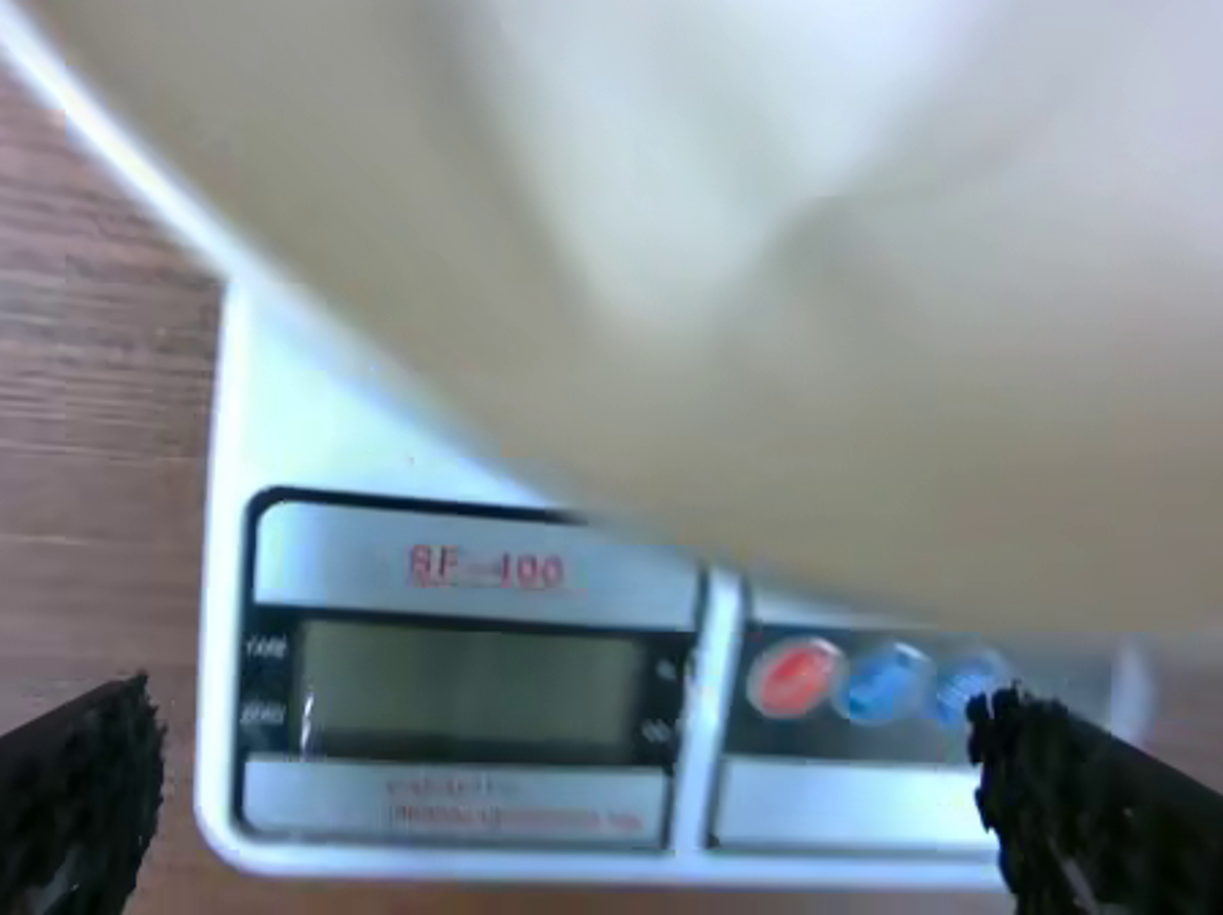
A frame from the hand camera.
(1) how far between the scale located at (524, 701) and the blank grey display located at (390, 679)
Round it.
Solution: roughly 0.02 m
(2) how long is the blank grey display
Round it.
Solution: I'd say 0.05 m.
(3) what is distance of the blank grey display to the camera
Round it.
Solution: It's 0.13 m away.
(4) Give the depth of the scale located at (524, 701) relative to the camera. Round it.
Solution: 0.13 m, roughly.
